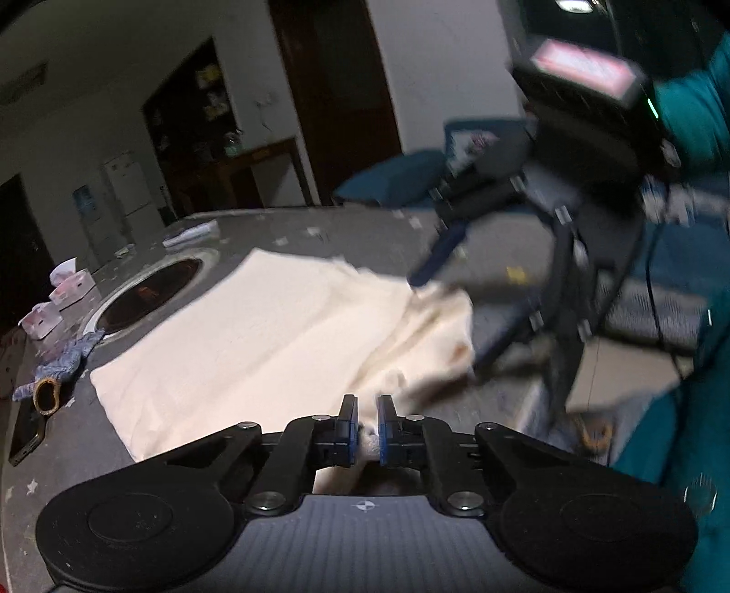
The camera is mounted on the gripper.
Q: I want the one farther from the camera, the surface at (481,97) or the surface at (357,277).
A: The surface at (481,97), by depth.
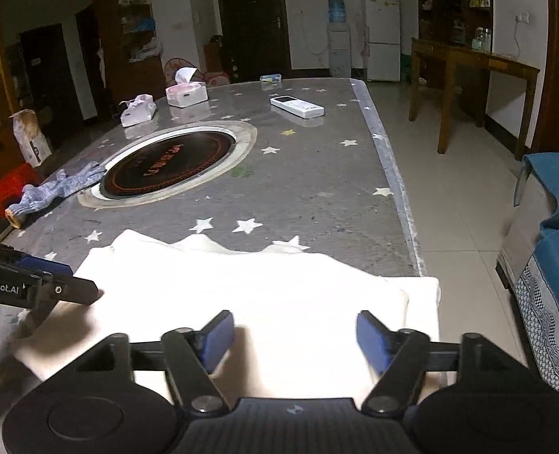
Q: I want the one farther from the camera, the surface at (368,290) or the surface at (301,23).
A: The surface at (301,23), by depth.
